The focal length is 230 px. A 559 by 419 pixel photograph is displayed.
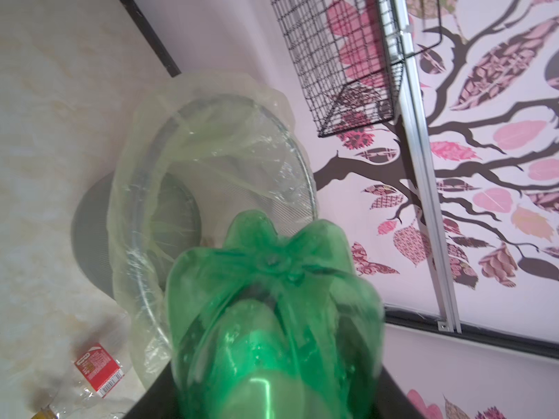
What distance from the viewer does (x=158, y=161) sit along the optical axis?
0.17 metres

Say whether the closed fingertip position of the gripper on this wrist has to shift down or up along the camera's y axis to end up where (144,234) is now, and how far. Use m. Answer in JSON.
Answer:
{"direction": "up", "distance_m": 0.031}

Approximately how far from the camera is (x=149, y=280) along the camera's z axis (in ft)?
0.51

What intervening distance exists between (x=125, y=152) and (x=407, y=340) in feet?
3.28

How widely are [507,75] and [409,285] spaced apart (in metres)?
0.61

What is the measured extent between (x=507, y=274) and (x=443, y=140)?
0.39m

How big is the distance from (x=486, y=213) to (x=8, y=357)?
79.9 centimetres

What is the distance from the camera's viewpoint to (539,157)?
1.267 feet

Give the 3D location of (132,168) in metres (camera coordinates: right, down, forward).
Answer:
(-0.097, -0.025, 0.150)

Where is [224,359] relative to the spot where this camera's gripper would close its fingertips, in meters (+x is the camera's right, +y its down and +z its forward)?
(-0.009, -0.013, -0.039)

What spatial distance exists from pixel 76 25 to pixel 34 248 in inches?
12.83

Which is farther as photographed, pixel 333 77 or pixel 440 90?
pixel 333 77

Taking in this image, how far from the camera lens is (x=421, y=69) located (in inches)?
14.26

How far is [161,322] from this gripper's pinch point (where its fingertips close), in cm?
10.0

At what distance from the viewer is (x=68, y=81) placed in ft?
1.11

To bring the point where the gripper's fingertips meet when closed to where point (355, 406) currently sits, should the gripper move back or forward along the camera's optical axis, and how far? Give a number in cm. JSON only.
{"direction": "back", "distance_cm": 3.7}

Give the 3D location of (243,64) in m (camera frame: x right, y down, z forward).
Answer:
(-0.073, -0.273, 0.456)

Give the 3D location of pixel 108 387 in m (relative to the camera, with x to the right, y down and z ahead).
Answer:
(-0.234, 0.227, 0.320)

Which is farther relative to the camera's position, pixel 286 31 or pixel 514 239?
pixel 514 239

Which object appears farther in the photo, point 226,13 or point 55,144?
point 226,13

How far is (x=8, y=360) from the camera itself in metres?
0.28

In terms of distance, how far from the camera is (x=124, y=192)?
0.15 meters

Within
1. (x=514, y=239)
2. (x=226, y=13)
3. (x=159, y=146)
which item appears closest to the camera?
(x=159, y=146)

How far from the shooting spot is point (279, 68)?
1.441 feet

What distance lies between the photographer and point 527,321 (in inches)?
26.18

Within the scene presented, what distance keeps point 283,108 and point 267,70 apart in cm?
21.2

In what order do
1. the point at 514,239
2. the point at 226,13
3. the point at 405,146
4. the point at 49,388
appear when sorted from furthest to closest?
the point at 514,239, the point at 405,146, the point at 226,13, the point at 49,388
